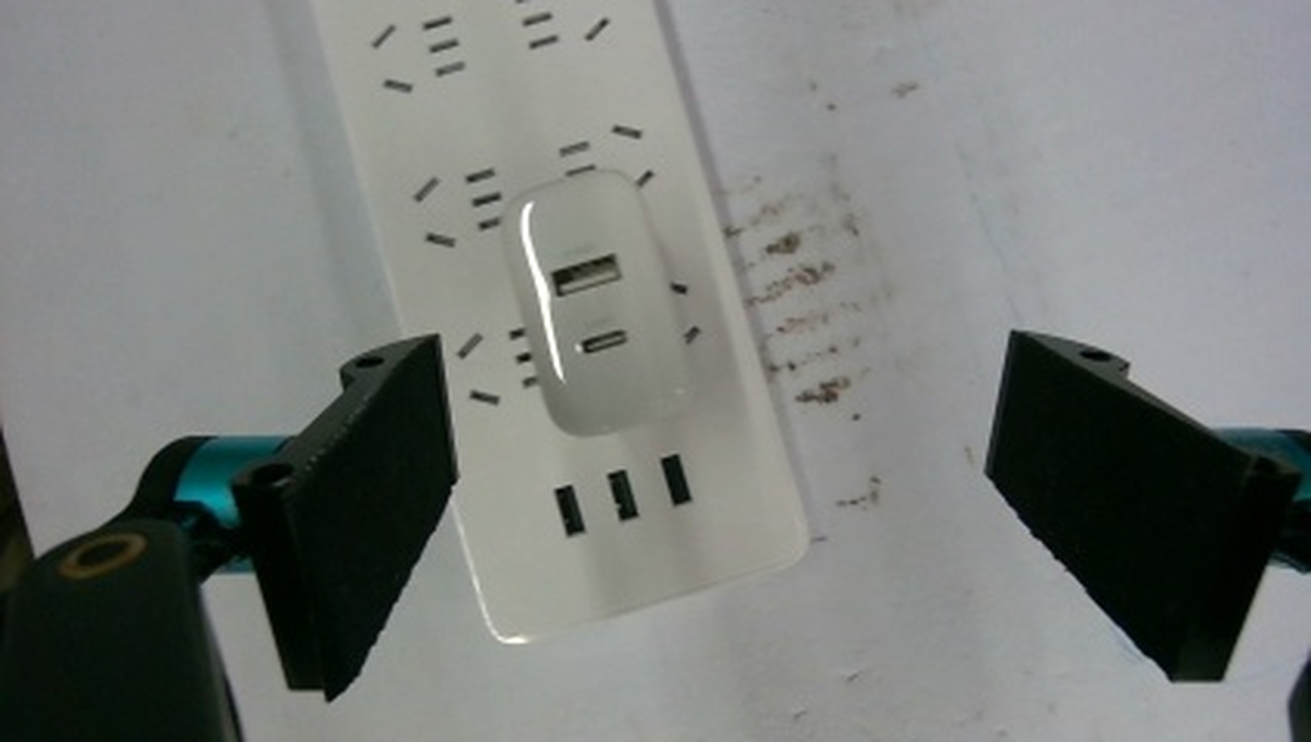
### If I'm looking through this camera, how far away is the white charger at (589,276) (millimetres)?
The depth is 170 mm.

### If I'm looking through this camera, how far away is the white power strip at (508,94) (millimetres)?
The depth is 172 mm.

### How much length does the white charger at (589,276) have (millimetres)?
around 64 mm

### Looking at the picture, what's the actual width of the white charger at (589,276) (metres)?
Something like 0.038 m.

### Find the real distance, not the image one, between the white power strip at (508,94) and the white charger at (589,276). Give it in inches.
The distance is about 2.0 in.

